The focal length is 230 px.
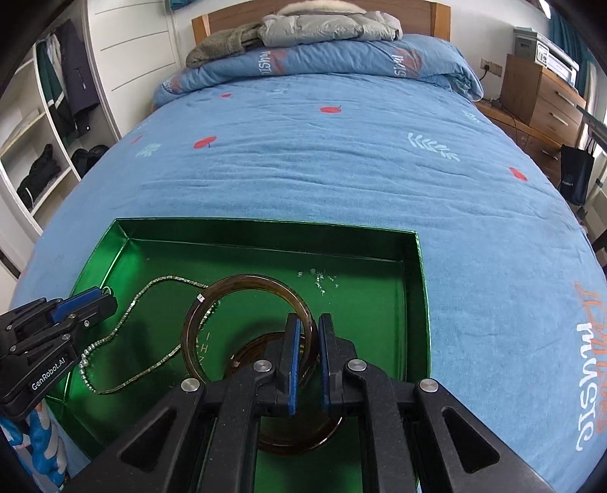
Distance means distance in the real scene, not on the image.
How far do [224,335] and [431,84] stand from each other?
108.0 centimetres

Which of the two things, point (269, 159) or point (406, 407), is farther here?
point (269, 159)

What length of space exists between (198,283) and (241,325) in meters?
0.055

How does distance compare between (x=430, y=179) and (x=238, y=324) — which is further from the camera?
(x=430, y=179)

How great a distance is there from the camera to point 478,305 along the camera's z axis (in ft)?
0.490

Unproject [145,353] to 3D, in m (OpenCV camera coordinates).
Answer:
(-0.129, 0.074, 0.139)

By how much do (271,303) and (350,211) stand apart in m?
0.118

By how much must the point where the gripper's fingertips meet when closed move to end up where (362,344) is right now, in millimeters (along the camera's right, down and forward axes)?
(34, 19, 13)

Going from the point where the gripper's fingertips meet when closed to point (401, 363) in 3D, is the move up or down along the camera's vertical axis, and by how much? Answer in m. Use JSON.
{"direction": "down", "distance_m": 0.030}

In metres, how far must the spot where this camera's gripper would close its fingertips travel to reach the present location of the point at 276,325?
0.033

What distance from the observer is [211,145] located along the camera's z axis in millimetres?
344

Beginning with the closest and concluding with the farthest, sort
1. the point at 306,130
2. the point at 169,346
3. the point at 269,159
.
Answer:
1. the point at 169,346
2. the point at 269,159
3. the point at 306,130

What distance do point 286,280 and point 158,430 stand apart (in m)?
0.136

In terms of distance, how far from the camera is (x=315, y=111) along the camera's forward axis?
40.6cm

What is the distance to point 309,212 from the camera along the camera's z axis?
0.729ft

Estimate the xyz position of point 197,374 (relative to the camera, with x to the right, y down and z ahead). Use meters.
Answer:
(-0.059, 0.061, 0.102)

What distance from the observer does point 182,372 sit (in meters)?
0.132

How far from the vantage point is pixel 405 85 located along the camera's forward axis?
2.007 ft

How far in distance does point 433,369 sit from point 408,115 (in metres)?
0.482

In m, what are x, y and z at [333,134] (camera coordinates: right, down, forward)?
(0.038, -0.196, 0.329)

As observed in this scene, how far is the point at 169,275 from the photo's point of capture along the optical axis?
182 mm

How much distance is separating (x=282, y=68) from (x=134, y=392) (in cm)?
105.7

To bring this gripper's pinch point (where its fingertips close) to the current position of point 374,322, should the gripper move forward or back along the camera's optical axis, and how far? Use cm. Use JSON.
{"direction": "forward", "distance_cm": 2.2}

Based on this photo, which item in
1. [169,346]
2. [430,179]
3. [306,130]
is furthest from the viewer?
[306,130]

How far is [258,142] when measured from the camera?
32.6 cm

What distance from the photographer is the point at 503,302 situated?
0.482 feet

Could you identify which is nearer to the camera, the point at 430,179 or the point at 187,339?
the point at 187,339
